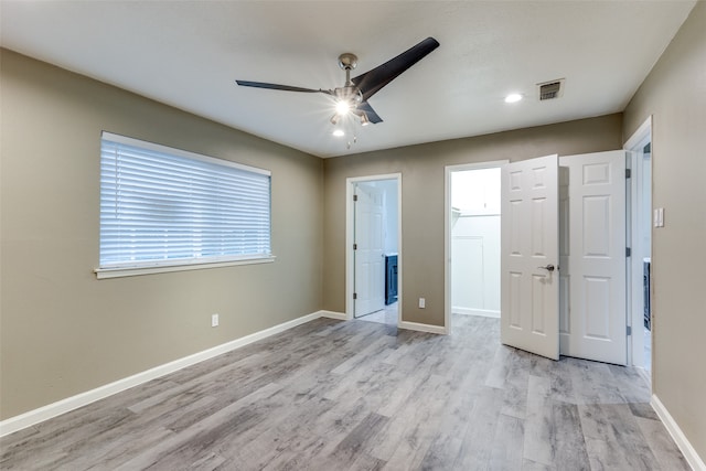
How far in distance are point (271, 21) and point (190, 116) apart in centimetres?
177

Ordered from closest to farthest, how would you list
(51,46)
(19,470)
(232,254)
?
1. (19,470)
2. (51,46)
3. (232,254)

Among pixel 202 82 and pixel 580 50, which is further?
pixel 202 82

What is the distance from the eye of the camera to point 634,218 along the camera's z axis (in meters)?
3.10

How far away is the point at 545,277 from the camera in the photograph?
10.9 feet

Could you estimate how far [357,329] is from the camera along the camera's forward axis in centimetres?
441

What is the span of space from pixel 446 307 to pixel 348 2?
3.43m

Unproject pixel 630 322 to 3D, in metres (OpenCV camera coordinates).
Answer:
(2.62, 0.82, 3.12)

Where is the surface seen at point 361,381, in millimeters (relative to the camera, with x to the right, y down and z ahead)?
(71, 1250, 2844)

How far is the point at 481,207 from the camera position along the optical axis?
16.6ft

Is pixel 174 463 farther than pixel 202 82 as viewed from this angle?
No

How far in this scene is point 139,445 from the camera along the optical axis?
1986mm

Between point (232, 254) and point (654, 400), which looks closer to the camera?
point (654, 400)

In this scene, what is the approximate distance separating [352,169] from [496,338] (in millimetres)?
2951

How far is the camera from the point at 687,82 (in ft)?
6.12

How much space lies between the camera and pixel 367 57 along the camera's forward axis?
7.34 feet

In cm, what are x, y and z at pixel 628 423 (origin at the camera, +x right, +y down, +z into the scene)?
(181, 123, 218)

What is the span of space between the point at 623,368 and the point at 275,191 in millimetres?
4123

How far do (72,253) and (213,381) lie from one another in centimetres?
148

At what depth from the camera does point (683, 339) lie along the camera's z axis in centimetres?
191

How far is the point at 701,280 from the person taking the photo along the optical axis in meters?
1.70

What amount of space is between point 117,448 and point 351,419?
1.41 m

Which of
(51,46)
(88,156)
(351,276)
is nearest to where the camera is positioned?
(51,46)
